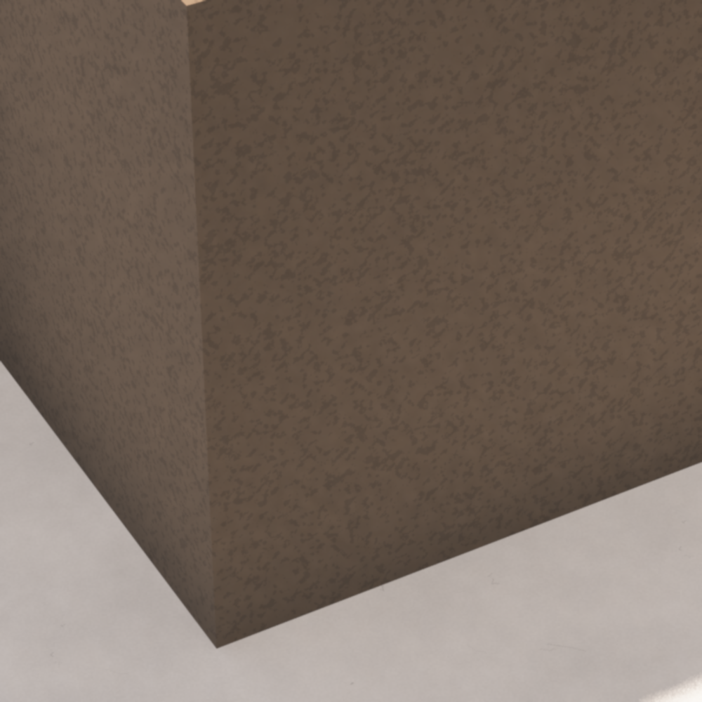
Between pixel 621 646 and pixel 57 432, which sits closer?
pixel 621 646

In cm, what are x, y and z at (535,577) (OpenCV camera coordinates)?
(5.6, 6.9, 86.0)

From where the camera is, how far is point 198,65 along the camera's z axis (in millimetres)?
713

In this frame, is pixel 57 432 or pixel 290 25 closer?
pixel 290 25

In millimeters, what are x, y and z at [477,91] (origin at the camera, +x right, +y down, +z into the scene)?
(34, -70, 766)

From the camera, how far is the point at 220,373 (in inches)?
30.54

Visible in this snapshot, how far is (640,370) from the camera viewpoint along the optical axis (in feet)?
2.832

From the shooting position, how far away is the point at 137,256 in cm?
79.1

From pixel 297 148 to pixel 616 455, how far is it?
0.614 feet

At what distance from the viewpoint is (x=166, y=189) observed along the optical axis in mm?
755

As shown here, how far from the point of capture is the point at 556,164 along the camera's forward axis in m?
0.797

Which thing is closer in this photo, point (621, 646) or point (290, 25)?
point (290, 25)

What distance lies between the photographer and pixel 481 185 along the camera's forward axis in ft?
2.580

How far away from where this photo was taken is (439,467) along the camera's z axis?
842 millimetres

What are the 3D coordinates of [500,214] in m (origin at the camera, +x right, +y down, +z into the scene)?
(0.042, -0.038, 0.796)

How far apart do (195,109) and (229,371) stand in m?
0.088

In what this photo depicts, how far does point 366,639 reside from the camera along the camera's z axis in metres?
0.839

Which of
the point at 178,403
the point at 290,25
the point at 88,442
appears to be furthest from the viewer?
the point at 88,442

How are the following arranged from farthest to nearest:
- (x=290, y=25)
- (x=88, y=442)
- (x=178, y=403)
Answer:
1. (x=88, y=442)
2. (x=178, y=403)
3. (x=290, y=25)

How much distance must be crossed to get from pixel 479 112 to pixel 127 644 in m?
0.195

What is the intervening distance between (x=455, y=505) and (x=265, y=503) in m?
0.070

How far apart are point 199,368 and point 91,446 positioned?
120 mm

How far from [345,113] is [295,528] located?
5.50 inches
